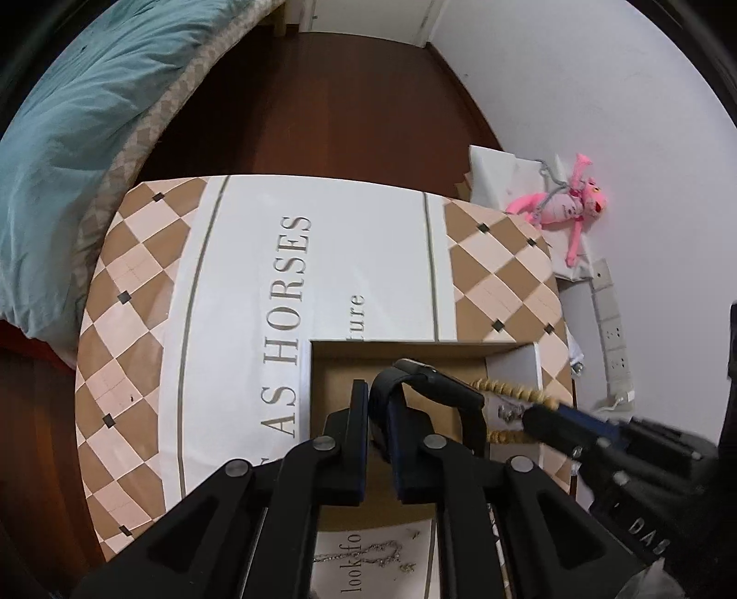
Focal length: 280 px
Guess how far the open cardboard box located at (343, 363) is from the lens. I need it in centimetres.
22.9

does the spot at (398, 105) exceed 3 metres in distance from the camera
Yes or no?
no

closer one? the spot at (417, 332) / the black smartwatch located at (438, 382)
black smartwatch located at (438, 382)

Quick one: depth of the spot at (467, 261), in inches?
11.4

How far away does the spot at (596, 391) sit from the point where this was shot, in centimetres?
62.3

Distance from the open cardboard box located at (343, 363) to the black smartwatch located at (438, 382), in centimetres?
13.3

